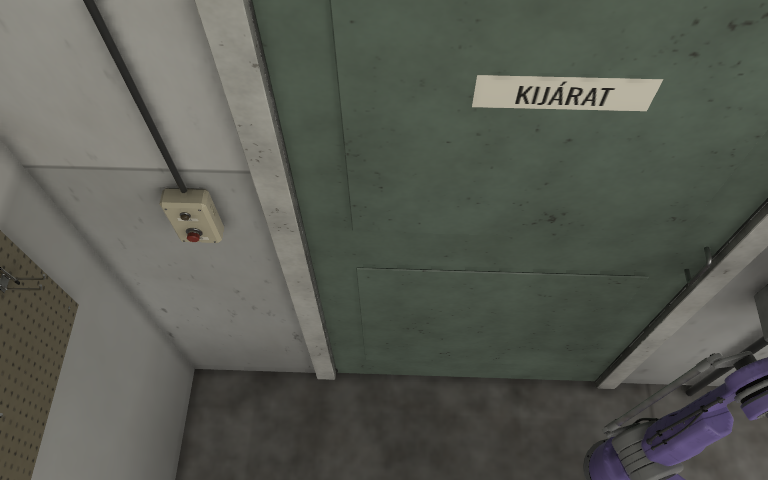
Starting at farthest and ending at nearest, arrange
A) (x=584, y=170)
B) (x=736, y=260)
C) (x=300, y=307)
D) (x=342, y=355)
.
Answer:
(x=342, y=355) > (x=300, y=307) > (x=736, y=260) > (x=584, y=170)

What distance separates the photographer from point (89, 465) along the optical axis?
1.717 m

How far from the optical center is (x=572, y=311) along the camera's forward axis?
1.940 meters

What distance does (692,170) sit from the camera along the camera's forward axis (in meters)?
1.298

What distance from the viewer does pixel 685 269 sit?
5.530ft

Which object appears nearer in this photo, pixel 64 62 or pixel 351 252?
pixel 64 62

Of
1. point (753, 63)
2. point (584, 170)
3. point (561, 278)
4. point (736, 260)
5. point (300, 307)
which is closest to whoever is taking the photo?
point (753, 63)

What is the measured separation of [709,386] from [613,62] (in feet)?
6.341

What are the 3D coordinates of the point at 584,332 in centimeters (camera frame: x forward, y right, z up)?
(208.5, 62.7, -28.9)

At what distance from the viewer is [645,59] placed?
104.1 centimetres

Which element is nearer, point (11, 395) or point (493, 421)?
point (11, 395)

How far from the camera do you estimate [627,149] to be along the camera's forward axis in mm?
1246

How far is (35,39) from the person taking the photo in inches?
41.66

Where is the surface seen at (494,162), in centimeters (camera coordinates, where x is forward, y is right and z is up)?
(129.8, 21.5, 15.1)

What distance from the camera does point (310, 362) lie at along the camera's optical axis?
8.110ft

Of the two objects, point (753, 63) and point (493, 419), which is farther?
point (493, 419)

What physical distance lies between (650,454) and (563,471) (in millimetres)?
1078

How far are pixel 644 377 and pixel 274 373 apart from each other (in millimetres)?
1400

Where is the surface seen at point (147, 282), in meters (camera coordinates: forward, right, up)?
(1.881, -0.667, -0.120)

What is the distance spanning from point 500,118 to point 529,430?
5.330ft

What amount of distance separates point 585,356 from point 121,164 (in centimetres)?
164.7

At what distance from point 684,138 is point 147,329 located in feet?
5.338

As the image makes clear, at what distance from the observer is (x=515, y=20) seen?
980 millimetres
